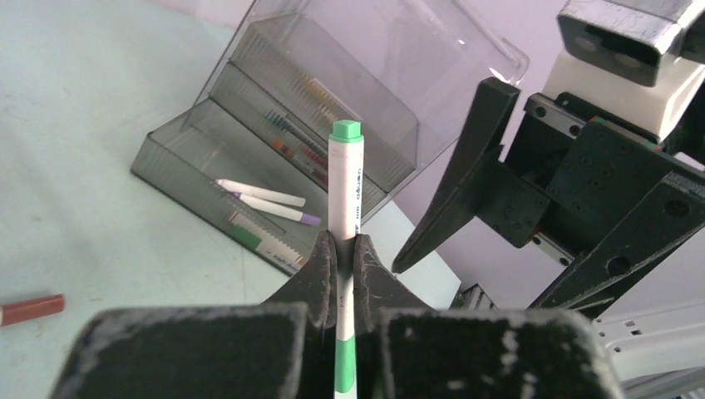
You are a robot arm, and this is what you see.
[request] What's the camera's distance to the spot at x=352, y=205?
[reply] 132 mm.
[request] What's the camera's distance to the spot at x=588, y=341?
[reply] 33 mm.
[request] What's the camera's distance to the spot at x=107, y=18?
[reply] 483 mm.
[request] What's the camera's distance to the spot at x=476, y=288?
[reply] 715 mm.
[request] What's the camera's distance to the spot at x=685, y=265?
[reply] 581 mm.
